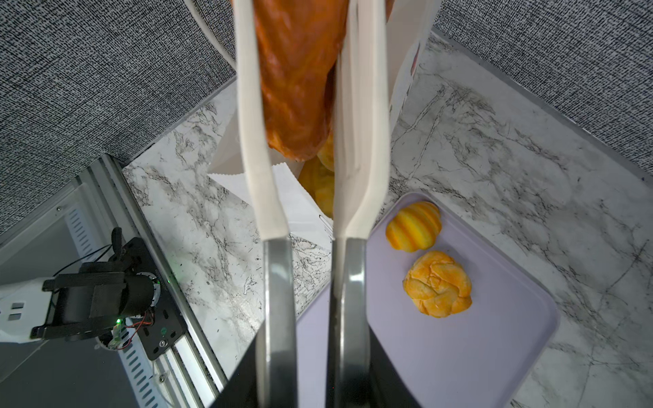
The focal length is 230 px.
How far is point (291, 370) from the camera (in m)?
0.06
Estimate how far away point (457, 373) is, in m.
0.32
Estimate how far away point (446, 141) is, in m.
0.42
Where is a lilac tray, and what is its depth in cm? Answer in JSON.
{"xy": [463, 359], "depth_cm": 32.4}
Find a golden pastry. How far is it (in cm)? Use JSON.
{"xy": [436, 282], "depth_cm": 32.1}
